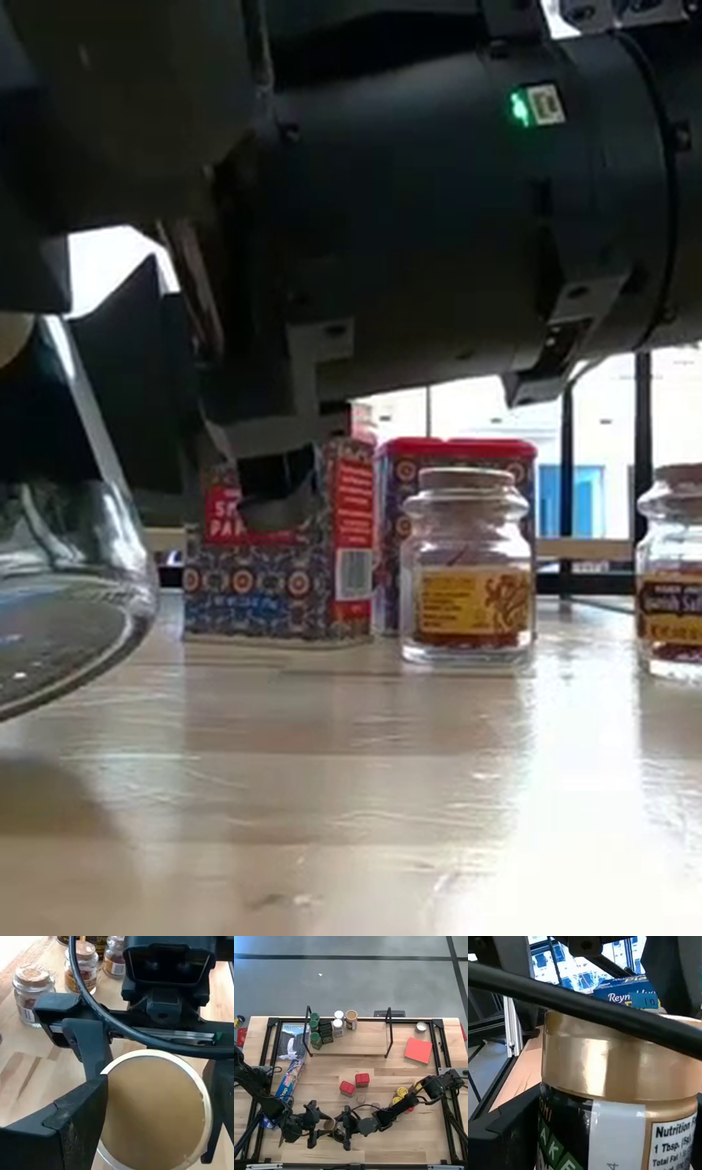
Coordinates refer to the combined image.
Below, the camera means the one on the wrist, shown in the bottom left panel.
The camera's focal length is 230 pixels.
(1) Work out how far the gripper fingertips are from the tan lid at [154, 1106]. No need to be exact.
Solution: 0.01 m
